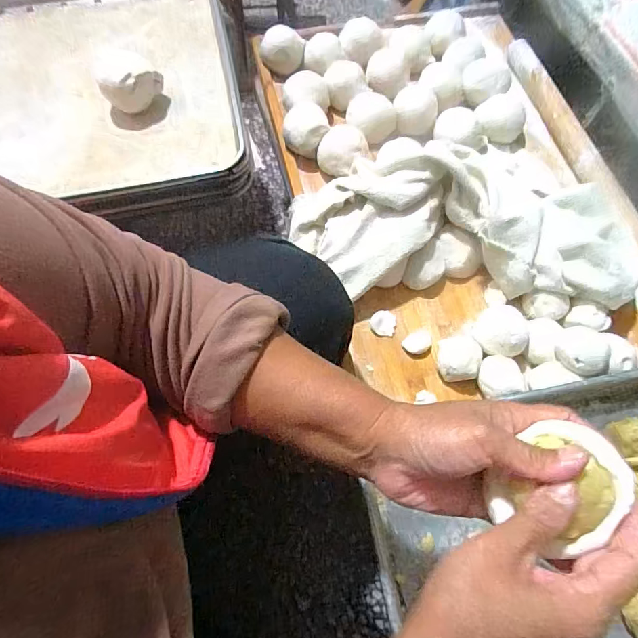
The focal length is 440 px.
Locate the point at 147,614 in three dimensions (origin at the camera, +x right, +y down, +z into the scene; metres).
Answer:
(-0.084, 0.145, 0.214)

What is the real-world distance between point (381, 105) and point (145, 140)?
324 mm

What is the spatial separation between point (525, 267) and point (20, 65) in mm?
690

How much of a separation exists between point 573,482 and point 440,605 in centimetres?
9.8

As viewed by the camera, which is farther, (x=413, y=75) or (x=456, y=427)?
(x=413, y=75)

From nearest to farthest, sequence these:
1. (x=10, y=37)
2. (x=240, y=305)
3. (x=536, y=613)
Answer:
(x=536, y=613) < (x=240, y=305) < (x=10, y=37)

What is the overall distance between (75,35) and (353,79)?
389mm

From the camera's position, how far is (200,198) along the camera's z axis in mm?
498

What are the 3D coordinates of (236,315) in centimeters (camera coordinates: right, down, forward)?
(-5.5, -0.2, 28.6)

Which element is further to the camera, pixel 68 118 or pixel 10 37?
pixel 10 37

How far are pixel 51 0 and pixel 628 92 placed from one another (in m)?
0.825

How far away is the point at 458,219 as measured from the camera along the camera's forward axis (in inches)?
19.85

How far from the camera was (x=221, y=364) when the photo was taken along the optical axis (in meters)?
0.276

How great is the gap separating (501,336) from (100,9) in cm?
69.2

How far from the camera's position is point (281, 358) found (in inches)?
11.55

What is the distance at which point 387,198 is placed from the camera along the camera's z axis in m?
0.491

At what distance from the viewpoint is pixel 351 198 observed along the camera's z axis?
0.508 m

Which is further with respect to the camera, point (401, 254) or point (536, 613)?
point (401, 254)

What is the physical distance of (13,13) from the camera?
0.605 metres

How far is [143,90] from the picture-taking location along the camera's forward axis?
0.519 metres

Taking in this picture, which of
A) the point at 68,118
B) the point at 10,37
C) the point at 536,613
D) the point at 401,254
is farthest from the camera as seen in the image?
the point at 10,37

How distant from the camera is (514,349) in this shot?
480 millimetres

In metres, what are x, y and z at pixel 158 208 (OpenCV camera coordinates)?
(-0.184, -0.126, 0.499)
